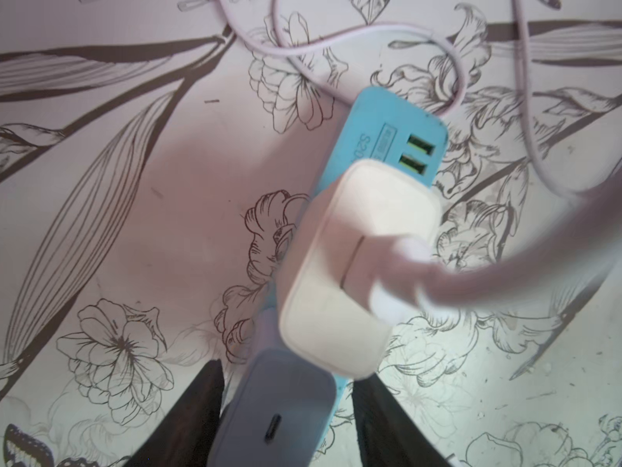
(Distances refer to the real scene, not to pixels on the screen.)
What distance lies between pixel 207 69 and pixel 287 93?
4.6 centimetres

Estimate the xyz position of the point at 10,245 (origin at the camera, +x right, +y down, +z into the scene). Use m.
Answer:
(-0.161, 0.006, 0.126)

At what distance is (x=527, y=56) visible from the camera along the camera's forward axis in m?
0.168

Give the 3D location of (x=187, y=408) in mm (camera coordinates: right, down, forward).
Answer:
(-34, 45, 69)

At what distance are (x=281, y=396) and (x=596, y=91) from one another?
244 millimetres

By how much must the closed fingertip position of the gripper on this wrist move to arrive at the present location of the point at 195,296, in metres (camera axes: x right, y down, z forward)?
(-0.056, -0.017, 0.044)

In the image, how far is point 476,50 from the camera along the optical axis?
16.5cm

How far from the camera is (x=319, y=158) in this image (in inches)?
5.91

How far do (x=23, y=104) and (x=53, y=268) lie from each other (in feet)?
0.281

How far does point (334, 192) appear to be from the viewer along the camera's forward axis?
0.203ft

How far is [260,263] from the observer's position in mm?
144

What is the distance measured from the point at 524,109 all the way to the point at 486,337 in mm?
130

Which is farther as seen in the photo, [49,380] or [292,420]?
[49,380]

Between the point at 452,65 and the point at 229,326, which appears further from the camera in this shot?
the point at 452,65

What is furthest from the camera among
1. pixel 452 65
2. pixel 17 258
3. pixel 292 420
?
pixel 452 65

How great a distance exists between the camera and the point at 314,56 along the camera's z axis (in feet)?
0.495

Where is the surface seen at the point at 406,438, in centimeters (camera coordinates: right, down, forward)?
(2.2, 4.5, 6.4)

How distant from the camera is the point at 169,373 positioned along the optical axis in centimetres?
13.7

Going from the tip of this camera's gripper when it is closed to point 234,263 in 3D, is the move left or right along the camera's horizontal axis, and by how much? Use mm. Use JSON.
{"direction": "left", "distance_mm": 35}

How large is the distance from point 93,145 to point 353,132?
0.139m

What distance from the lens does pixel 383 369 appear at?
6.05 inches

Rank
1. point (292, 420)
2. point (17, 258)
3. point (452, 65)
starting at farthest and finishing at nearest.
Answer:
point (452, 65) > point (17, 258) > point (292, 420)

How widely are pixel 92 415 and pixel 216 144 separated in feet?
0.499

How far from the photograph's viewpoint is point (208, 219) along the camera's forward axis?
0.141 m

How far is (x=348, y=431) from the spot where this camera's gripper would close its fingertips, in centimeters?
8.2

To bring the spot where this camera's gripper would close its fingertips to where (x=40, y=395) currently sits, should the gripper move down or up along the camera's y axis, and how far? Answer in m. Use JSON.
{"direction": "down", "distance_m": 0.032}
